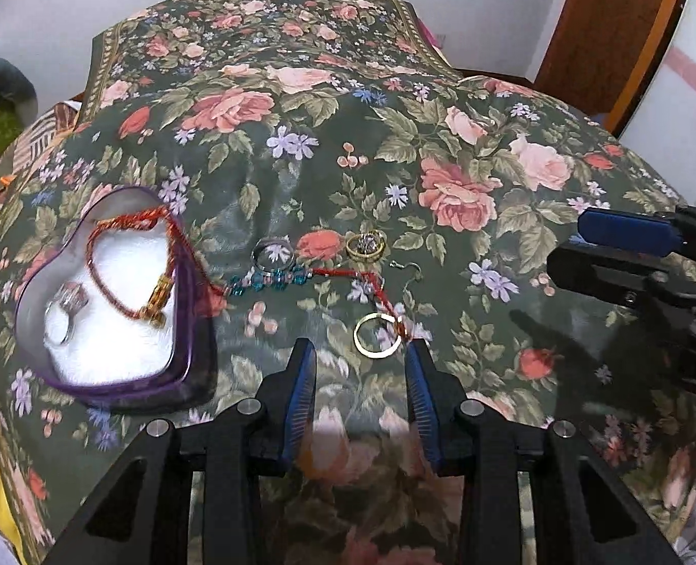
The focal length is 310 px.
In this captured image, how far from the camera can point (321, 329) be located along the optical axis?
131mm

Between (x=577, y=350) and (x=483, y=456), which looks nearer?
(x=483, y=456)

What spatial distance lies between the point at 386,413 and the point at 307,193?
0.382ft

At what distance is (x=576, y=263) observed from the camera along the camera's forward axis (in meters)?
0.097

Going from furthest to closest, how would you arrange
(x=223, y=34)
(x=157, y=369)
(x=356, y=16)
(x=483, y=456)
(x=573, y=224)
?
(x=356, y=16), (x=223, y=34), (x=573, y=224), (x=157, y=369), (x=483, y=456)

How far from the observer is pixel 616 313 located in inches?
4.51

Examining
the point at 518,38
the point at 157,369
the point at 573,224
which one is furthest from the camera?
the point at 518,38

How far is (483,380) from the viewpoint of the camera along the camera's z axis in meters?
0.125

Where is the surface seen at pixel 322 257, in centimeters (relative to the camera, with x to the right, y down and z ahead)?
(-1.3, -1.2, 15.5)

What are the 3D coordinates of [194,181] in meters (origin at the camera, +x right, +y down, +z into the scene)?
(-0.087, -0.056, 0.156)

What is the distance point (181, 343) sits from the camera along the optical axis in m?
0.093

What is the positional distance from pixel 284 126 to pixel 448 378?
156mm

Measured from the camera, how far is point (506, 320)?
0.141 m

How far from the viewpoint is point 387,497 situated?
0.096m

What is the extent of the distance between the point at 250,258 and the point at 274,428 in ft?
0.315

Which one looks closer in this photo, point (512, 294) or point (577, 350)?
point (577, 350)

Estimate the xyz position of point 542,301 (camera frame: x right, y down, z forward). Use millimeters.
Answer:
(101, 11, 140)

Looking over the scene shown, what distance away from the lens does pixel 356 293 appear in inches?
5.60

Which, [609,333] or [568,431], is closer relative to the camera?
[568,431]

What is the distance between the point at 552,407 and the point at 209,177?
0.211 m

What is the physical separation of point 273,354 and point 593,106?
2.167m

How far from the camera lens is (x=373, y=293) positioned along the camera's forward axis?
0.143m

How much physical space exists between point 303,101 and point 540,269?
0.587 ft
